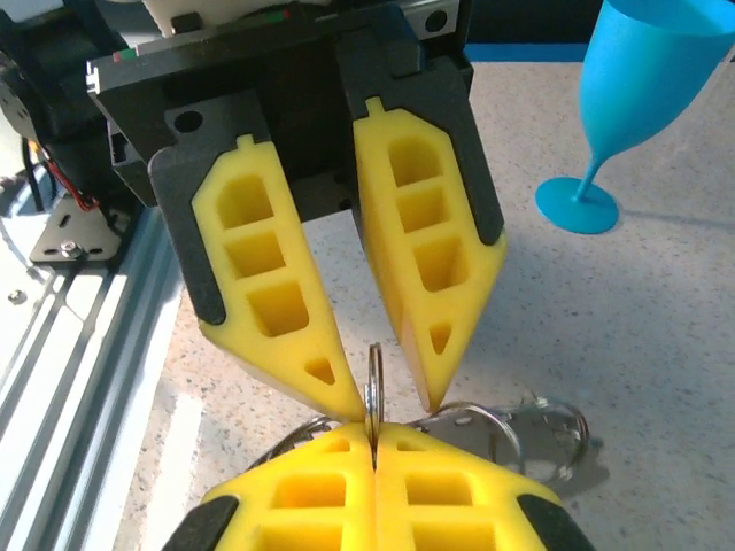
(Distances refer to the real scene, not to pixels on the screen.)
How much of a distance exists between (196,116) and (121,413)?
0.249 metres

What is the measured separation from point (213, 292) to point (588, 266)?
0.345 m

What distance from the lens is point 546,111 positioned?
1.668 ft

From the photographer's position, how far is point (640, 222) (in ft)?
1.301

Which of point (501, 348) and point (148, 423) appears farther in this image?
point (501, 348)

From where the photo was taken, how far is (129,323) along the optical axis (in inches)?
12.80

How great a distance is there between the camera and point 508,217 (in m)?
0.398

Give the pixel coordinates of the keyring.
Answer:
(373, 373)

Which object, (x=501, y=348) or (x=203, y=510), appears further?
(x=501, y=348)

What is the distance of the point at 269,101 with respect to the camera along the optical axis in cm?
10.9

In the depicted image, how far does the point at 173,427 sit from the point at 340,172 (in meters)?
0.215

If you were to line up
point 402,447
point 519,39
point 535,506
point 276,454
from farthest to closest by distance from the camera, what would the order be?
1. point 519,39
2. point 276,454
3. point 402,447
4. point 535,506

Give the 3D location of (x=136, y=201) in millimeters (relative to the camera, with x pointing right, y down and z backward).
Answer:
(-202, -68, -388)

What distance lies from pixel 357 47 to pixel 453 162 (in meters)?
0.035

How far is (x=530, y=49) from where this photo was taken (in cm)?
61.5

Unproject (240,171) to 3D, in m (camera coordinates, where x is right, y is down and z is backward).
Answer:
(-0.027, -0.023, -0.095)

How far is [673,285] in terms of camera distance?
0.353 metres

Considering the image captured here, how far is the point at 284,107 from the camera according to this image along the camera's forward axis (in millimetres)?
112
